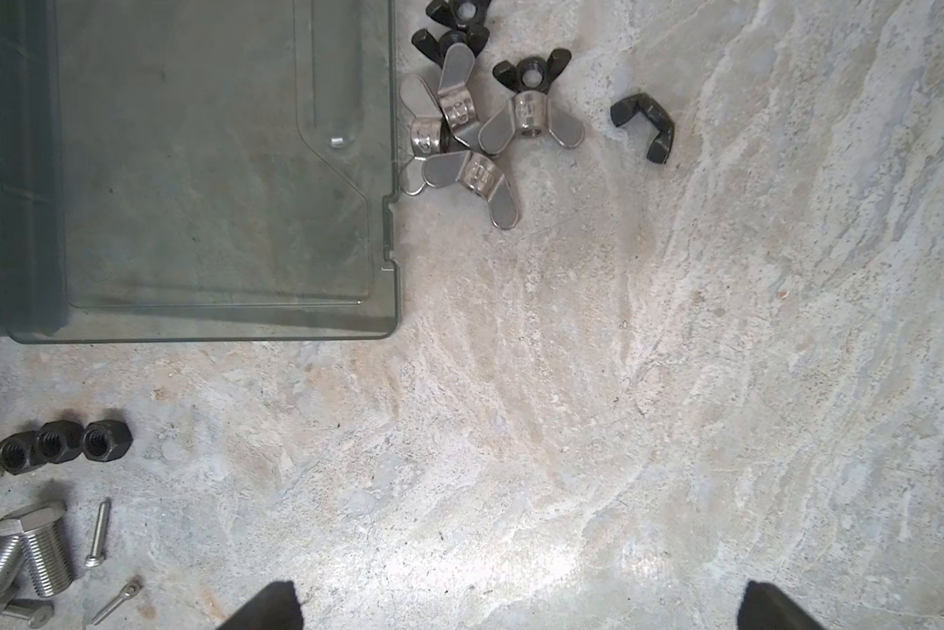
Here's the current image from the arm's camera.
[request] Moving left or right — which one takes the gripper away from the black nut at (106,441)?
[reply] Right.
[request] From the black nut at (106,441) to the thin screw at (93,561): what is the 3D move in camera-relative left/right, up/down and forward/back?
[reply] Left: 7 millimetres; down: 67 millimetres; back: 2 millimetres.
